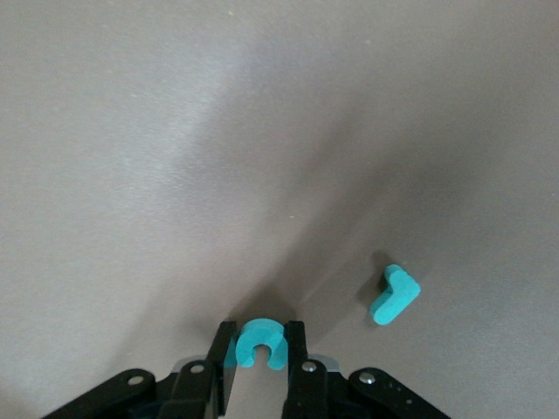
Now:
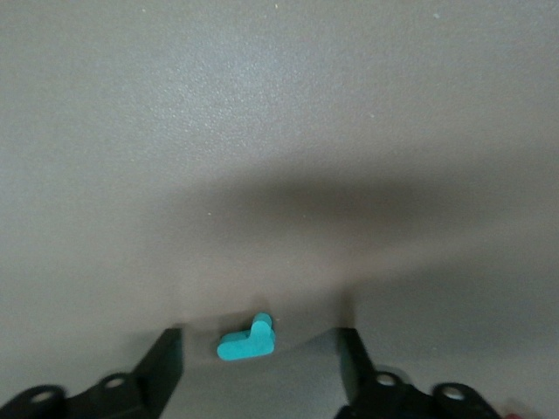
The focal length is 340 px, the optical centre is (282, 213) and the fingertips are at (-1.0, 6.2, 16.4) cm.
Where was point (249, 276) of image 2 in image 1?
[362, 239]
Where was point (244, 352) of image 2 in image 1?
[398, 306]
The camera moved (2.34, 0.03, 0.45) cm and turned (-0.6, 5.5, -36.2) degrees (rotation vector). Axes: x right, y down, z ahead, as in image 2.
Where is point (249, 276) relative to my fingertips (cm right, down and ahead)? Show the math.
Match in image 1: (362, 239)
Lens distortion: small
Without the rotation = (362, 239) rotated by (0.6, -5.5, 36.2) degrees = (301, 267)
Disparity in x = 301 − 249 = 52 px
Pixels from centre = 301 − 282 = 19 px
Depth = (focal length × move right − pixels from centre × move ahead) / disparity = (340 × 2.34 − 19 × 0.45) / 52 = (795.6 − 8.55) / 52 = 787.05 / 52 = 15.1 cm
Right of the camera = (x − centre x) × depth / focal length = (249 − 282) × 15.1 / 340 = -1.5 cm
Down from the camera = (y − centre y) × depth / focal length = (276 − 213) × 15.1 / 340 = 2.8 cm
From the fingertips = (right, down, depth) − fingertips = (-1.5, 2.8, 15.1) − (-1.0, 6.2, 16.4) = (-0.5, -3.4, -1.3) cm
If I closed now, would that point be between the fingertips? no
